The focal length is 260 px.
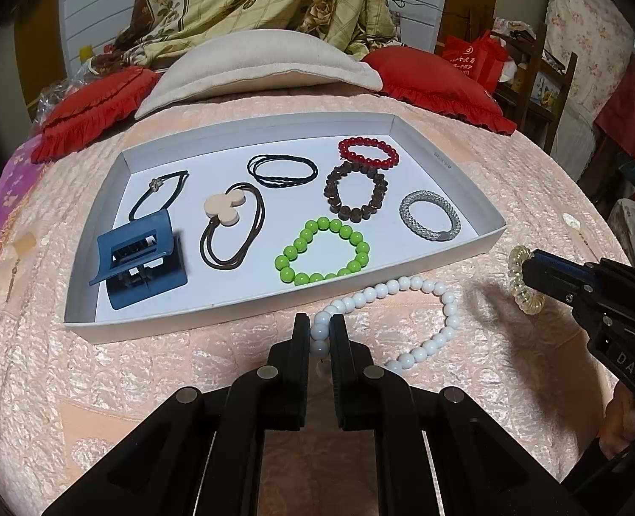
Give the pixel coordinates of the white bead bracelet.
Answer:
[410, 323]

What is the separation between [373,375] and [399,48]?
2.354 feet

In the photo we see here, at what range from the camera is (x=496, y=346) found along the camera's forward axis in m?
0.146

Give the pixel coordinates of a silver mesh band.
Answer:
(430,215)

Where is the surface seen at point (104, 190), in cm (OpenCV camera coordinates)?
(-20.1, -6.4, 18.0)

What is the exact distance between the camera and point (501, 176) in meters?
0.289

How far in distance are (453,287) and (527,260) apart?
0.205 ft

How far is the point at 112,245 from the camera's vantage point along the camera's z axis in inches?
5.71

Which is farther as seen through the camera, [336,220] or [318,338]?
[336,220]

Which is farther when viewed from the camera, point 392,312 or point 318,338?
point 392,312

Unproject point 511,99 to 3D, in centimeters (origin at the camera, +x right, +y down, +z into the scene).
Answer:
(84.1, -69.1, 74.2)

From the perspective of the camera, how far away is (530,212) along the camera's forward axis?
24.9cm

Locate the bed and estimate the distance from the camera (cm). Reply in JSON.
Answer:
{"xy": [512, 204], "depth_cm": 25.0}

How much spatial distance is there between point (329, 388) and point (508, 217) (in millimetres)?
259

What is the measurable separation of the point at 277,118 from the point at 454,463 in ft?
1.026

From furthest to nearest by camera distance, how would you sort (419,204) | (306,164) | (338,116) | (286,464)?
1. (338,116)
2. (306,164)
3. (419,204)
4. (286,464)

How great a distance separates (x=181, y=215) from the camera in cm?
19.8

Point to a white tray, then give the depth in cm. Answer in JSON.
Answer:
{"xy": [278, 300], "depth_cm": 14.3}

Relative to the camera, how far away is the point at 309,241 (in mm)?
187

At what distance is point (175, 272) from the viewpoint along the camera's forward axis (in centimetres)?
15.6

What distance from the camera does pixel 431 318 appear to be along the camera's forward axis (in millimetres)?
158
